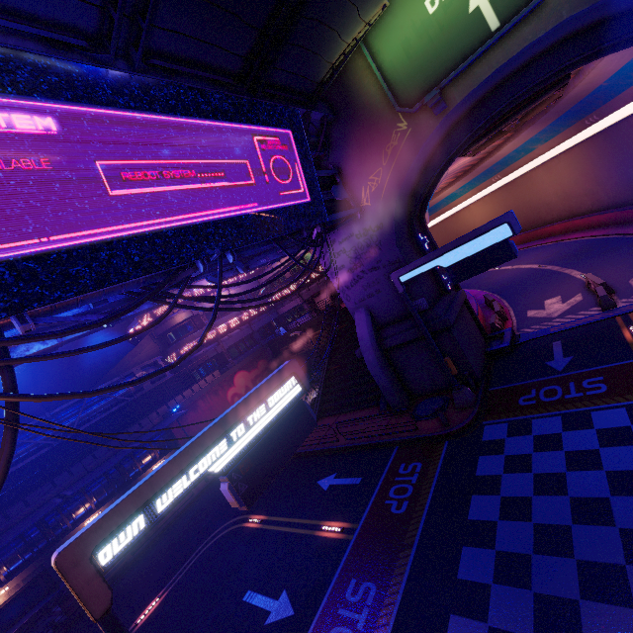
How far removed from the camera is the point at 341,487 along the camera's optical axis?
15.0m

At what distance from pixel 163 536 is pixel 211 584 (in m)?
9.03

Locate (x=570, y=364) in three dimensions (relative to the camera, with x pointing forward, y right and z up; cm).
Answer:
(1405, 1126, -213)

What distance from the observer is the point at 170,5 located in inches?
283

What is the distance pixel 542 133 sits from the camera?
2819cm

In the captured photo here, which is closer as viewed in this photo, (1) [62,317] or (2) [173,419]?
(1) [62,317]

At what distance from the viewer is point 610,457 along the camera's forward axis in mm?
9273

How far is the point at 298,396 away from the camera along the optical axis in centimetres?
773

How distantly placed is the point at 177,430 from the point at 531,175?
43.8 meters

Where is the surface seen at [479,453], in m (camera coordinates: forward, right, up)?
(12.21, 6.28, -5.29)

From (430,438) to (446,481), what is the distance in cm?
283

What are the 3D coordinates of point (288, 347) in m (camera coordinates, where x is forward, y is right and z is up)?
(36.03, -3.21, -3.55)

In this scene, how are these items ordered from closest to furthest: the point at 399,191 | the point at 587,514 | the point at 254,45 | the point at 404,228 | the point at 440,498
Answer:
the point at 587,514, the point at 254,45, the point at 440,498, the point at 399,191, the point at 404,228

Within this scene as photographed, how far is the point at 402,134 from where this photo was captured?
46.5 ft

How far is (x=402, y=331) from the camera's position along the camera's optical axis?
57.4 feet

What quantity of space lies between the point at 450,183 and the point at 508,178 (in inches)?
263

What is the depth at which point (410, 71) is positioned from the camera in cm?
1262

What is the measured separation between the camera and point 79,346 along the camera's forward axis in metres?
32.6

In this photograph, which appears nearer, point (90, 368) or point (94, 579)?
point (94, 579)

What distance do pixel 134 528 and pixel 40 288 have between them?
4386 mm

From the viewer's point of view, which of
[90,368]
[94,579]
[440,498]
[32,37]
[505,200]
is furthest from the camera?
[505,200]

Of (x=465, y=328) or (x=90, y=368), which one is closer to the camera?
(x=465, y=328)

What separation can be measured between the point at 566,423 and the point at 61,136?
1639 cm
